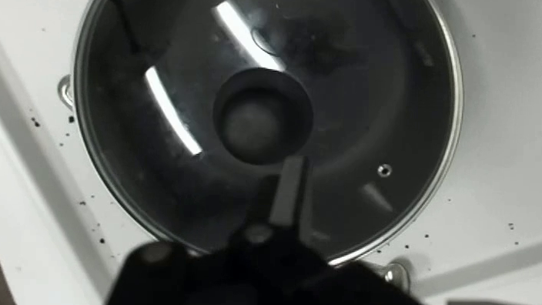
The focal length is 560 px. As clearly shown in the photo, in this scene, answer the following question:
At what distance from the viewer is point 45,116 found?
20.27 inches

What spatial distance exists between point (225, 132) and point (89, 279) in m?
0.30

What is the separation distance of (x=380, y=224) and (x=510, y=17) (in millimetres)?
200

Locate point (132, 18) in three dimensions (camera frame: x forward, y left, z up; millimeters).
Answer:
(442, 103, 102)

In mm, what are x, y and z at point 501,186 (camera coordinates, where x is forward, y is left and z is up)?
(464, -197, -30)

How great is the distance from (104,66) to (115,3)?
0.05 m

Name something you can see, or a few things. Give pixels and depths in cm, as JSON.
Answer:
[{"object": "lid", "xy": [357, 58], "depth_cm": 43.9}]

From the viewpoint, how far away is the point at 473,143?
459 millimetres

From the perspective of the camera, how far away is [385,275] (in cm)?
49.7

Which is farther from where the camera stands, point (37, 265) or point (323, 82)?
point (37, 265)

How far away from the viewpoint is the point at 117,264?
1.834ft

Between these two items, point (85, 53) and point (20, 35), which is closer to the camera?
point (85, 53)

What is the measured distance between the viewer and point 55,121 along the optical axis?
1.689 feet

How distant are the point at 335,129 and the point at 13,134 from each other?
270 mm

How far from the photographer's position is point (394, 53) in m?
0.43

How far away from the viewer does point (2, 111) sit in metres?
0.51

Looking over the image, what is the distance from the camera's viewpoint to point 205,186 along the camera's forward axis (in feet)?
1.62
